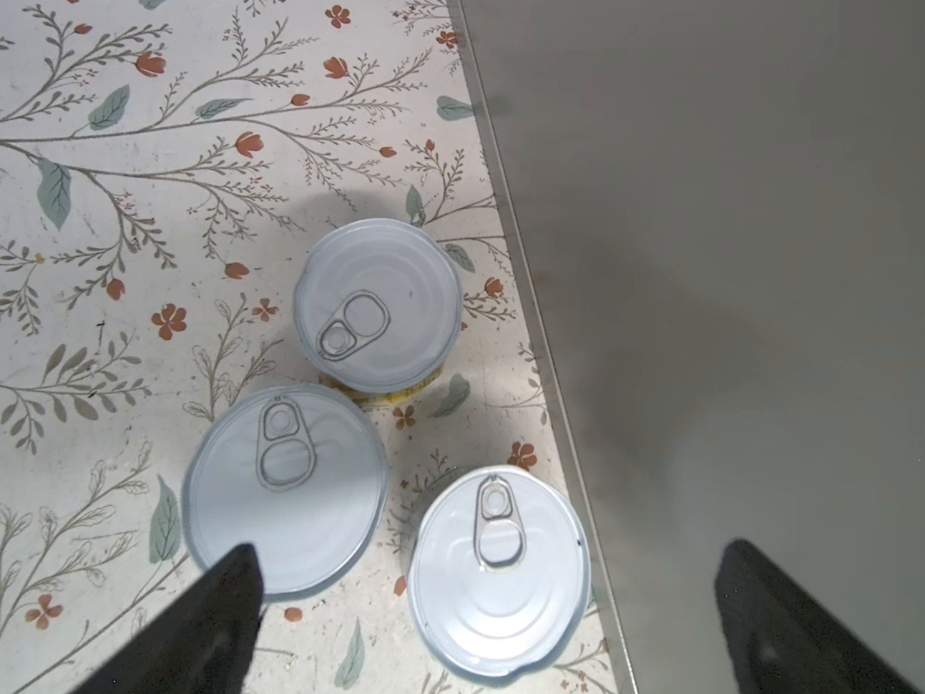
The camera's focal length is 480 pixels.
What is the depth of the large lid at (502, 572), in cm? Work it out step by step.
Actual span ≈ 7.3 cm
Opposite edges: (413, 553), (588, 592)
Apparent span = √((588 - 413)² + (592 - 553)²) = 179 px
Distance = focal length · actual span / apparent span = 480 · 7.3 / 179 = 19.6 cm
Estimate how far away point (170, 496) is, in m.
0.228
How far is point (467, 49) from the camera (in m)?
0.325
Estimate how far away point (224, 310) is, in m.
0.257
